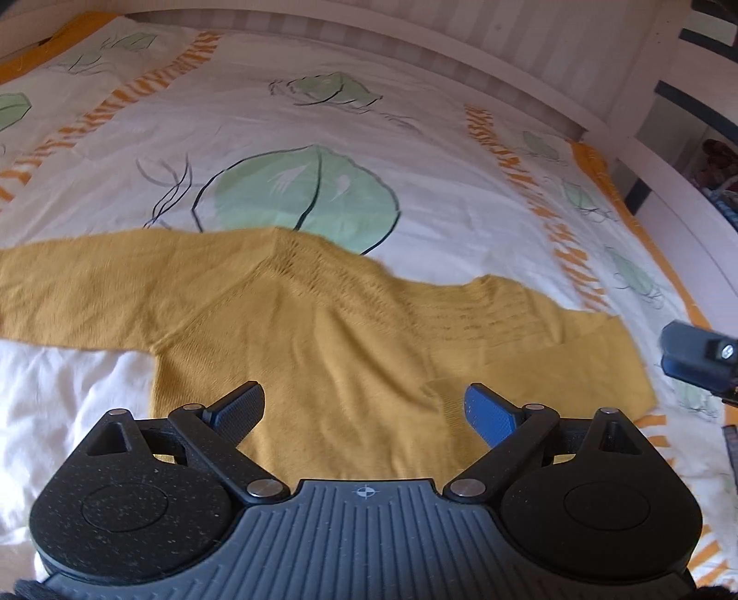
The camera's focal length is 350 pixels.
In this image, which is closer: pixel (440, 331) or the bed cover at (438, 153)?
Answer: pixel (440, 331)
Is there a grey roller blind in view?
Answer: no
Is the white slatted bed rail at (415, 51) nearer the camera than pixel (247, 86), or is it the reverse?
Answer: pixel (247, 86)
